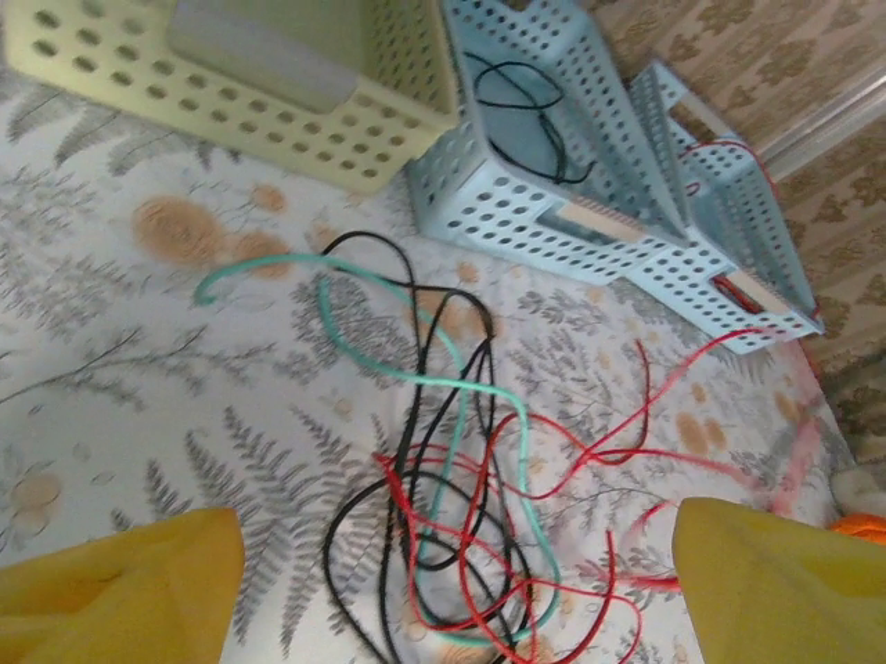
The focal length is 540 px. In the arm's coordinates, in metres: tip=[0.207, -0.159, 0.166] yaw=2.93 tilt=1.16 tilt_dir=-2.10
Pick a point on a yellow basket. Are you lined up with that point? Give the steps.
Yellow basket: at (103, 49)
Spot straight below the gripper: (211, 621)
Gap right in the image ~ -0.110 m
Gap up in the image ~ 0.212 m
Image right, in the arm's axes = (cos(yaw), sin(yaw)) = (cos(2.93), sin(2.93)) = (-0.978, 0.210)
Image up, in the arm's axes = (-sin(yaw), cos(yaw)) = (-0.210, -0.978)
Move = gap right * image right + gap up * image up = -0.110 * (-0.978, 0.210) + 0.212 * (-0.210, -0.978) = (0.063, -0.230) m
New position = tip + move = (0.207, -0.159) + (0.063, -0.230) = (0.270, -0.389) m
Distance to move = sqrt(0.063**2 + (-0.230)**2) = 0.238 m
Lined up (within 0.02 m)? 0.238 >= 0.02, so no
